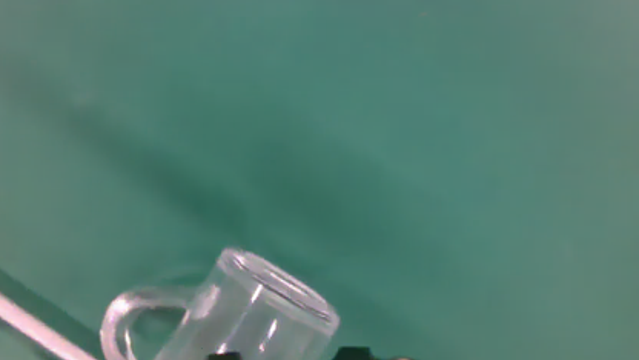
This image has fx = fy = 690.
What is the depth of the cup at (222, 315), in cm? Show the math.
Real size ≈ 13.4 cm
Edge pixels: (104, 323), (332, 309)
Size in the image = sqrt((332 - 104)^2 + (323 - 309)^2) = 228 px
Distance = focal length * real size / size in the image = 690 * 13.4 / 228 = 40.6 cm
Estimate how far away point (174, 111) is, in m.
0.384
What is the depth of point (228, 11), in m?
0.373
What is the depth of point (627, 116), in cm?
38.3
